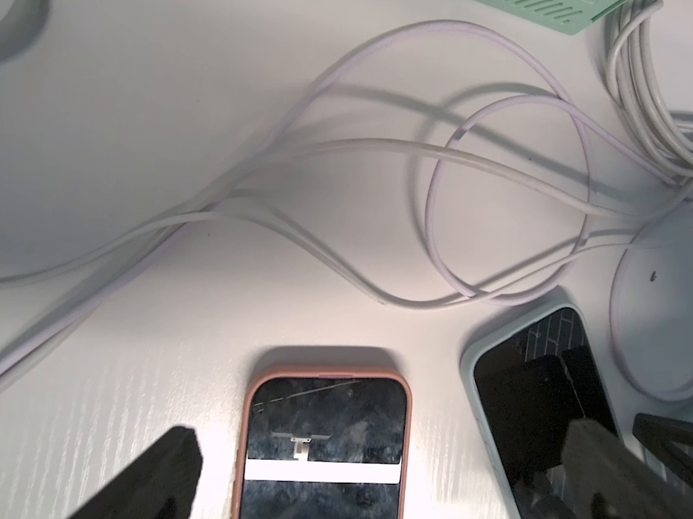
How far do I need to slide sideways to line up with the phone @ [327, 419]? Answer: left by 24mm
If the hand keeps moving straight where it points, how far until the fingertips are level with the phone @ [327, 419]? Answer: 49mm
